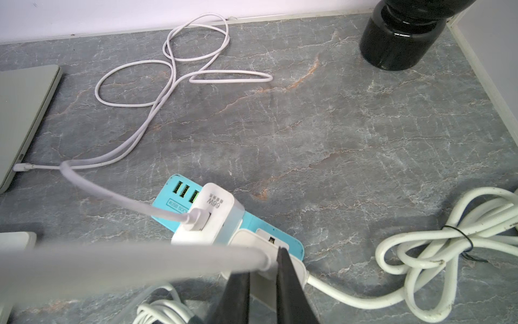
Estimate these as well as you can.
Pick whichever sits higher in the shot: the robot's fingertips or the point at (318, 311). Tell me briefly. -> The robot's fingertips are higher in the shot.
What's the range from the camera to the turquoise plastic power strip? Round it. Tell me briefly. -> I'd estimate 19 cm.
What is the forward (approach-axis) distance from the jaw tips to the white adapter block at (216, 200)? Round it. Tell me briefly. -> Still 5 cm.
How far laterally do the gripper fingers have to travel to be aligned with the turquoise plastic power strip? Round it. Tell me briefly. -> My estimate is 9 cm left.
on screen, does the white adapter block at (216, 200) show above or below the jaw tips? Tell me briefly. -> The white adapter block at (216, 200) appears above the jaw tips in the shot.
